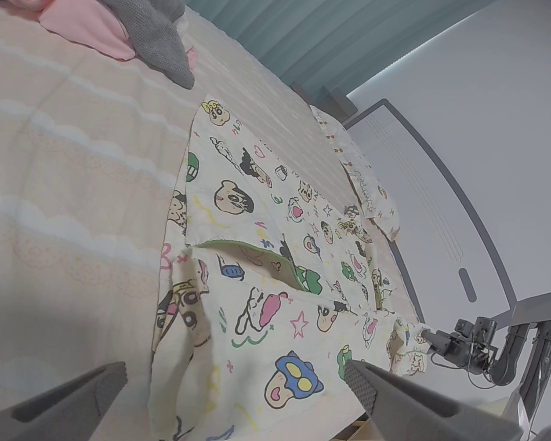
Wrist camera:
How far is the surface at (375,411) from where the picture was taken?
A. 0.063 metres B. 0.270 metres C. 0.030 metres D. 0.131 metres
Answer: A.
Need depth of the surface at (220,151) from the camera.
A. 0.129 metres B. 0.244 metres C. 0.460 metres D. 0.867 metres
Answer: B.
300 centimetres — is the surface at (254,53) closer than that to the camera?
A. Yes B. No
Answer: A.
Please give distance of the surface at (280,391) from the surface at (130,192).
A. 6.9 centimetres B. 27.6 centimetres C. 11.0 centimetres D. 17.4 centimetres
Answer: D.
